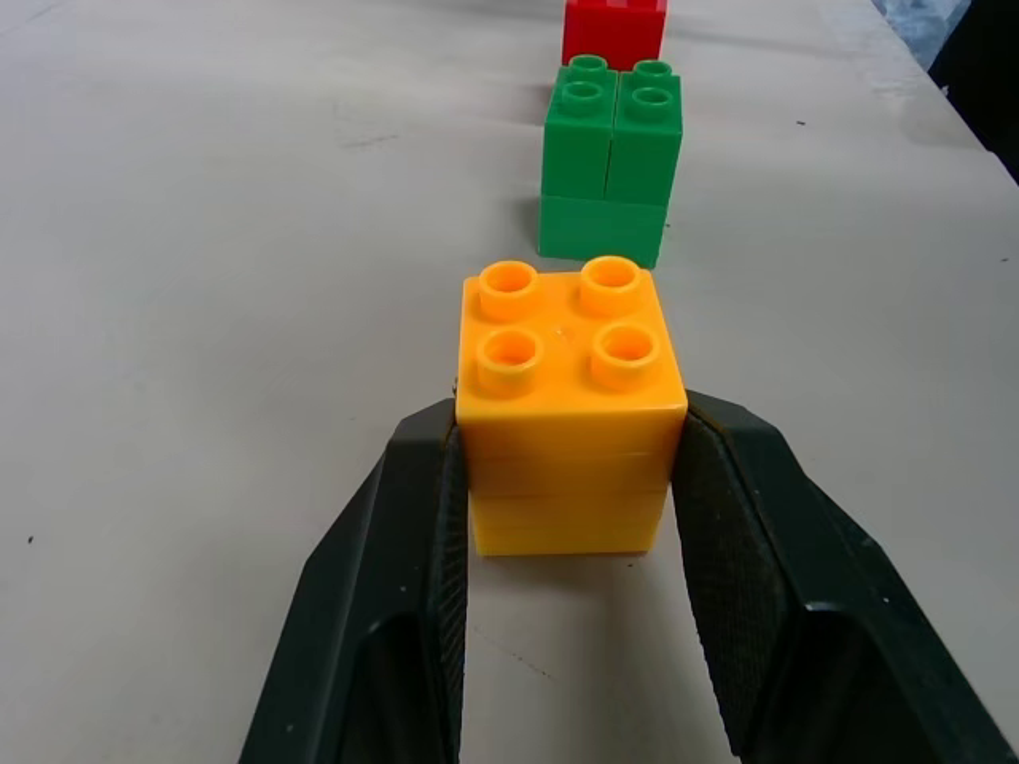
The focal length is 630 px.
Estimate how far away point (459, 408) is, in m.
0.087
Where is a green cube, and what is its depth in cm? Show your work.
Location: (648, 104)
Edges: (615, 128), (681, 136)
Span in the image = √((681 − 615)² + (136 − 128)²) = 66 px
Real span ≈ 1.5 cm
Depth = focal length × real span ÷ span in the image = 630 × 1.5 ÷ 66 = 14.3 cm
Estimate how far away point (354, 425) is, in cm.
13.0
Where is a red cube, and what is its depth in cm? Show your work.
Location: (616, 31)
Edges: (564, 35), (661, 35)
Span in the image = 661 − 564 = 97 px
Real span ≈ 3.1 cm
Depth = focal length × real span ÷ span in the image = 630 × 3.1 ÷ 97 = 20.1 cm
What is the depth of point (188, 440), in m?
0.130
